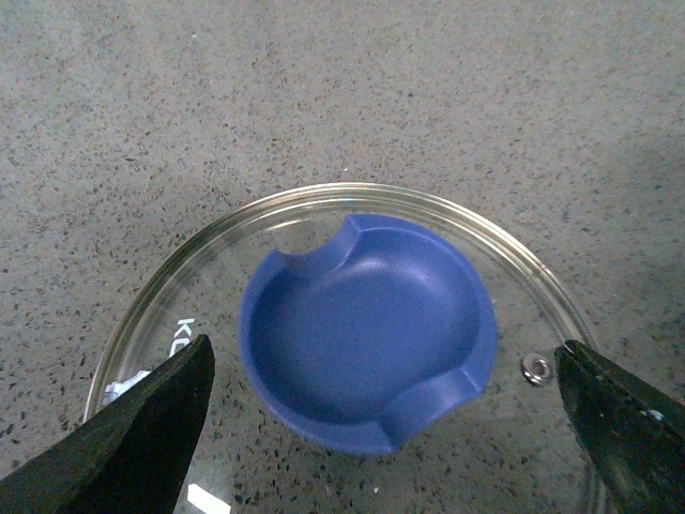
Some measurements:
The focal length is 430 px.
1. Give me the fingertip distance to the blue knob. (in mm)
4 mm.
